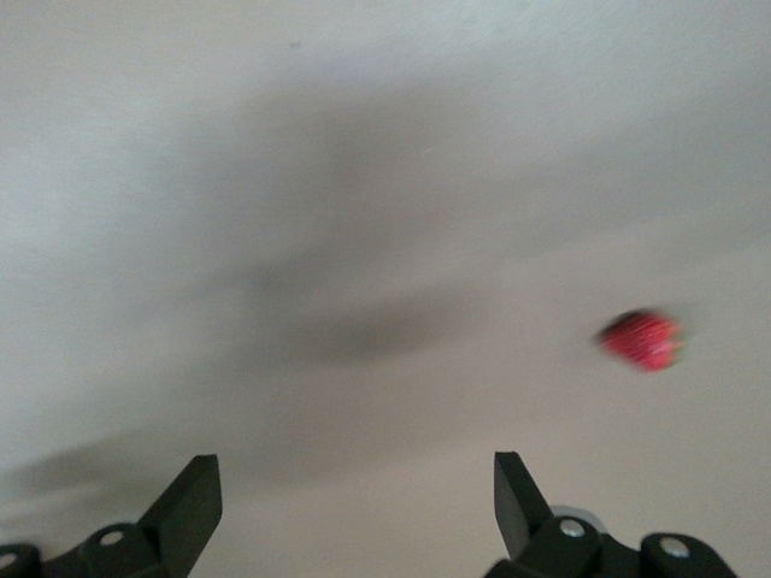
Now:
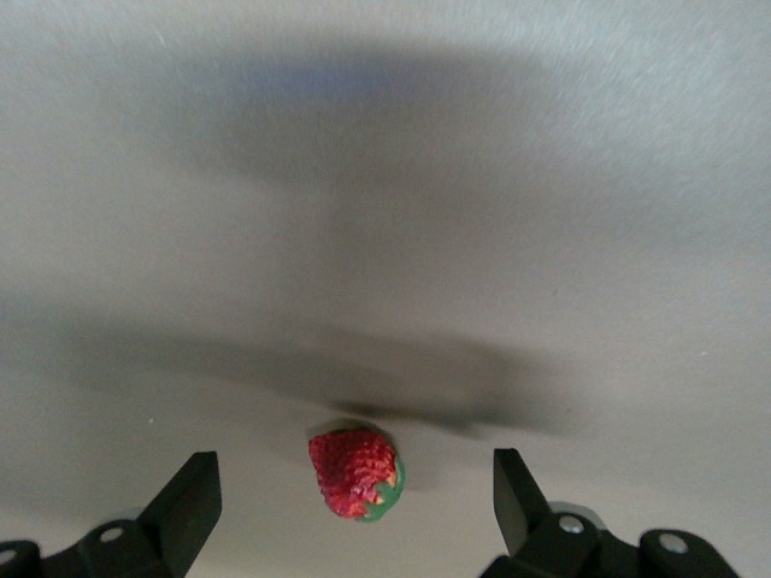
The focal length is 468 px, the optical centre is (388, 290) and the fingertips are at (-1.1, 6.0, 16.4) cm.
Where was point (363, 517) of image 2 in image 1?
[666, 364]
